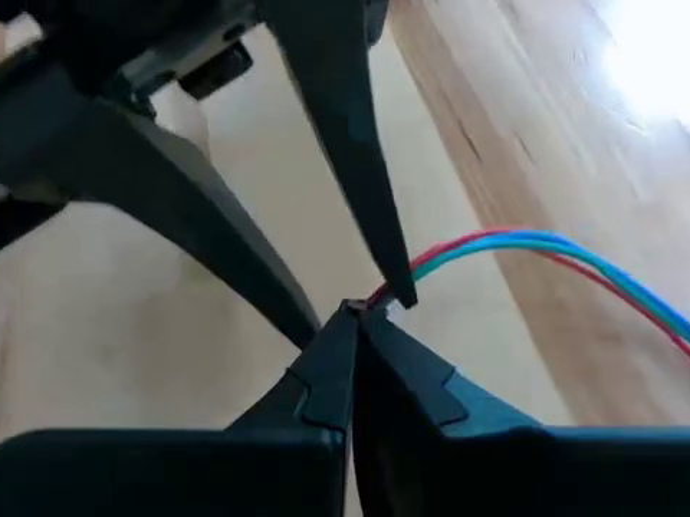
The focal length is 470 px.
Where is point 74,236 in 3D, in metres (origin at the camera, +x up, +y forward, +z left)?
(0.009, 0.191, 0.114)

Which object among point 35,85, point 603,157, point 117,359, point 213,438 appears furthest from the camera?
point 603,157

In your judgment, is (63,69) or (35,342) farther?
(35,342)

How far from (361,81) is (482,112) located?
12.9 cm

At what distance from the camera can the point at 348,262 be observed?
0.185 m

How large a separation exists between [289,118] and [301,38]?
0.404 feet

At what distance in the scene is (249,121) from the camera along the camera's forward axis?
0.701 feet

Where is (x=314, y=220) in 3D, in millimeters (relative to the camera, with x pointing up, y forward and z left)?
(16, 192, 13)

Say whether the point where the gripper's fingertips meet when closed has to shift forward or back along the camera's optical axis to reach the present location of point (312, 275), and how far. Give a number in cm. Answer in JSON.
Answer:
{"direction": "forward", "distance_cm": 7.3}

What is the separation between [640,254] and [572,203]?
32mm

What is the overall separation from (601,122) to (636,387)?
11.5cm

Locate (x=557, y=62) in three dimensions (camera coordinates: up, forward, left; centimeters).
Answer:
(9.3, 22.5, -10.0)

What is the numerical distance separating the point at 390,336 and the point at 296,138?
0.141 meters

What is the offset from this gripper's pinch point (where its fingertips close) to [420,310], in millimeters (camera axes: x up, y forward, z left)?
(-2, 67, -23)

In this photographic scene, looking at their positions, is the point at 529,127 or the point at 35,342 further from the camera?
the point at 529,127

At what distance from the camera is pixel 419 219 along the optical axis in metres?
0.192

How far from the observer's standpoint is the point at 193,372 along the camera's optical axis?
0.550 ft

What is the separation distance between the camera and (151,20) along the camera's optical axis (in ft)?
0.310

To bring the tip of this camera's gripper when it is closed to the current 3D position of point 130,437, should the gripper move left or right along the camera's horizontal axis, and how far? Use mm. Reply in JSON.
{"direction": "left", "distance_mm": 21}

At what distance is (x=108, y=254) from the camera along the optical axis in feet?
0.613

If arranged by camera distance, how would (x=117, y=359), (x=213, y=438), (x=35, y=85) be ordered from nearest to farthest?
(x=213, y=438) < (x=35, y=85) < (x=117, y=359)

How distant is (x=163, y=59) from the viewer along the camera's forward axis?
10.8 centimetres

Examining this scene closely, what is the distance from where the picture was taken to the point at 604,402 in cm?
16.4

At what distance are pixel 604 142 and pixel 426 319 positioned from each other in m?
0.114

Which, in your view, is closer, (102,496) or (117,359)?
(102,496)

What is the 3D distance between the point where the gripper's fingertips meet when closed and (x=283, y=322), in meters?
0.023

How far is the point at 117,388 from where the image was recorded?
166 millimetres
